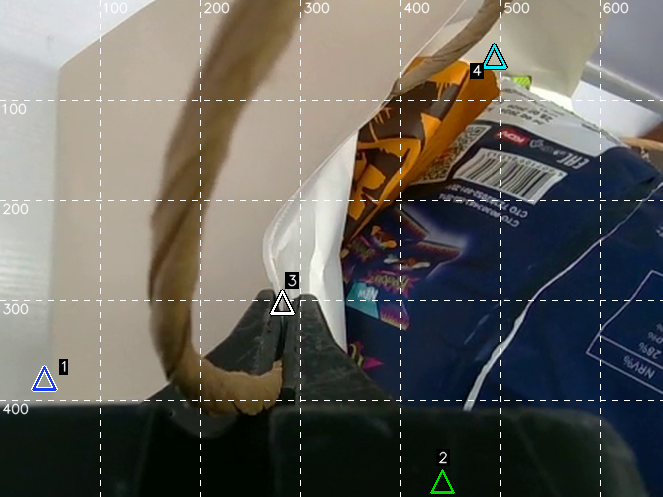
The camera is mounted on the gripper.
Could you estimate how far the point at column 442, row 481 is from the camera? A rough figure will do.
3 centimeters
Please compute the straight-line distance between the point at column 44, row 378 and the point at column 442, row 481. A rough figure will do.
35 centimeters
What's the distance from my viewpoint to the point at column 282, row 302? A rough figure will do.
13 centimeters
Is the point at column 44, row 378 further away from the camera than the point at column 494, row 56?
Yep
